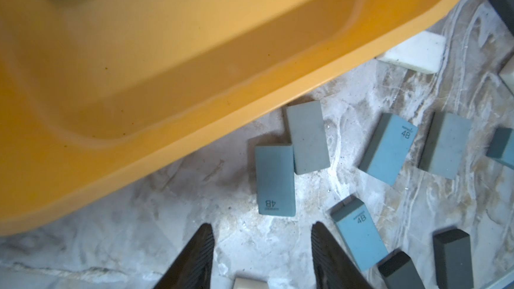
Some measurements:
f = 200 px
Operator: Scanning this image left to right, as in English, would you reach the blue eraser @ (352, 218) after or before the centre?
Robot: after
Operator: If a robot mixed up left and right and fetched what it thought was the right one of the grey-blue eraser @ (305, 116) and the blue-grey eraser @ (395, 133) in this image, which would it bring, the blue-grey eraser @ (395, 133) or the grey-blue eraser @ (305, 116)?
Robot: the grey-blue eraser
Operator: Coming at the blue-grey eraser @ (395, 133) from the same side as the grey-blue eraser @ (305, 116): is that the left or right in the camera image?
Robot: left
